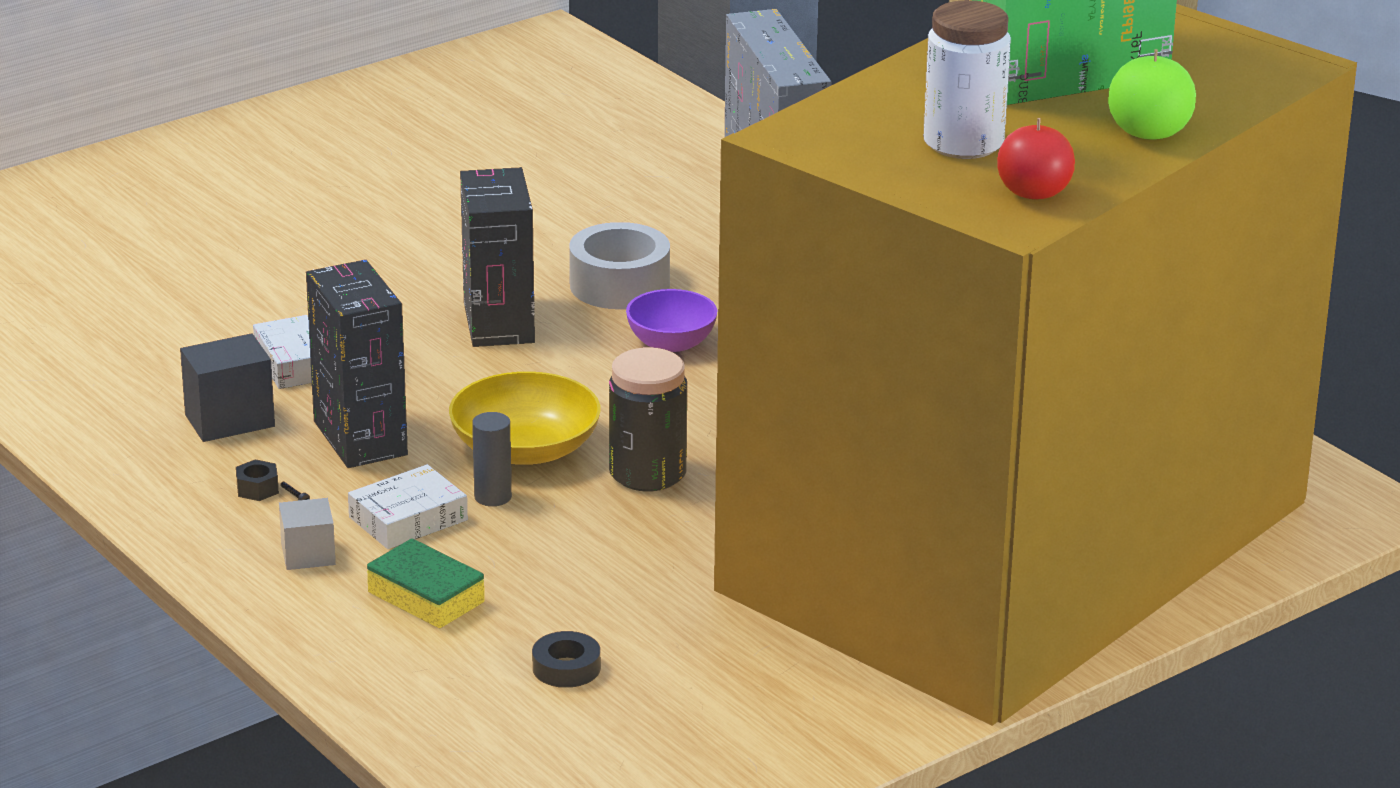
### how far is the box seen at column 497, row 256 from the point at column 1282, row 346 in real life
2.7 ft

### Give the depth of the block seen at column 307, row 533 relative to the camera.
10.2 ft

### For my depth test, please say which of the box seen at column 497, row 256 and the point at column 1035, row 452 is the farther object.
The box seen at column 497, row 256

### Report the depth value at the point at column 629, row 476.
10.6 ft

